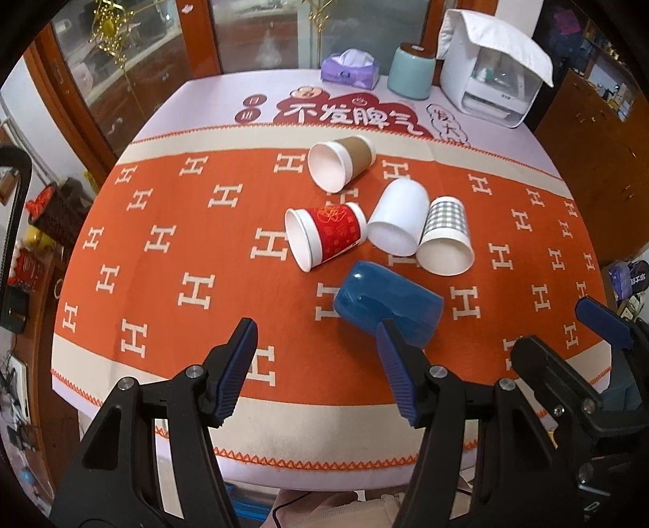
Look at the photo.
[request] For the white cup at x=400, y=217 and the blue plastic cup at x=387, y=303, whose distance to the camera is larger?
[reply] Farther: the white cup
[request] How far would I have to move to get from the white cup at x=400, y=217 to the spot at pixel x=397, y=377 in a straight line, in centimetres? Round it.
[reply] It comes to 22 centimetres.
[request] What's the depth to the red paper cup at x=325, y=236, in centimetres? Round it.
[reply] Somewhere near 26 centimetres.
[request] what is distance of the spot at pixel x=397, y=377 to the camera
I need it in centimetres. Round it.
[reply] Somewhere near 9 centimetres.
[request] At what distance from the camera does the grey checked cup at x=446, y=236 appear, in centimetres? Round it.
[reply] Approximately 25 centimetres.
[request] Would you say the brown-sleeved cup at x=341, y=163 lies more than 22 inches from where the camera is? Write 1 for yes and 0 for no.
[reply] 0
